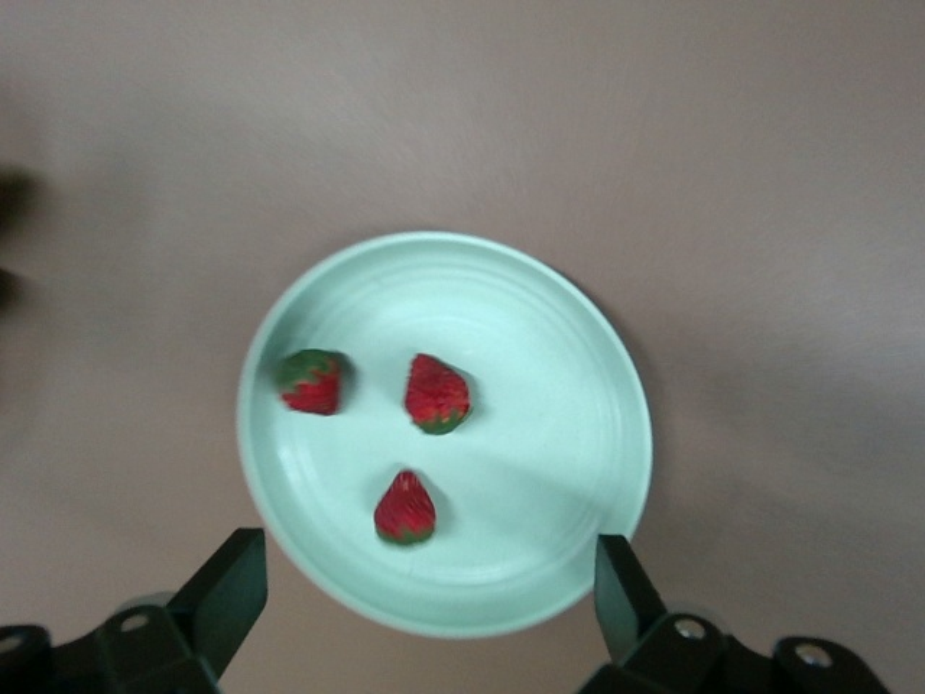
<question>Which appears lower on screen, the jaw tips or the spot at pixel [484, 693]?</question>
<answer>the spot at pixel [484, 693]</answer>
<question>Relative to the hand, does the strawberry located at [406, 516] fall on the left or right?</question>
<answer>left</answer>
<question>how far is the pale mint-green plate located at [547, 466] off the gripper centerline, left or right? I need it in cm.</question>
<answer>4.9 to the right</answer>
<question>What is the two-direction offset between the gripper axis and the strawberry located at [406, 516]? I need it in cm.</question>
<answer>2.0 to the left and 3.1 down</answer>
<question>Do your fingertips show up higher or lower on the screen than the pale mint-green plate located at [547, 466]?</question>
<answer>lower</answer>
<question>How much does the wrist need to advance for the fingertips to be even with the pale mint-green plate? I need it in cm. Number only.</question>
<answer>11.0</answer>
